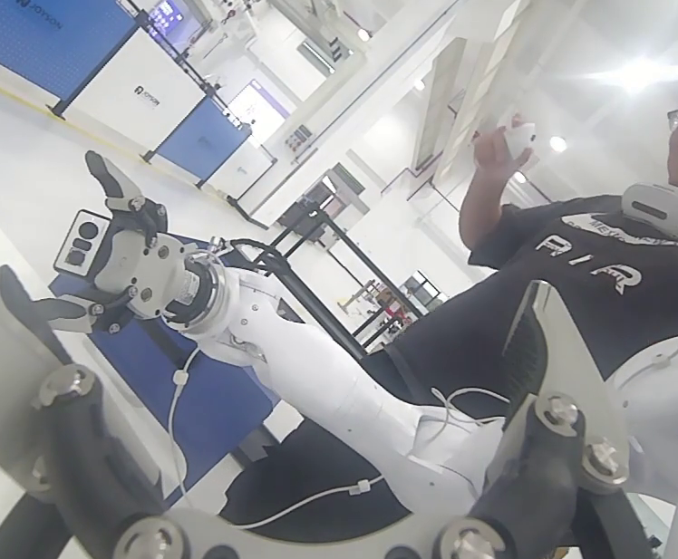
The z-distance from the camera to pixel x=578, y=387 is 10cm.
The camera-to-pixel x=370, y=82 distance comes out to 598cm.
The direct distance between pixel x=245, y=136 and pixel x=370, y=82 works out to 190cm.
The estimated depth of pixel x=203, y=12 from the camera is 601cm.
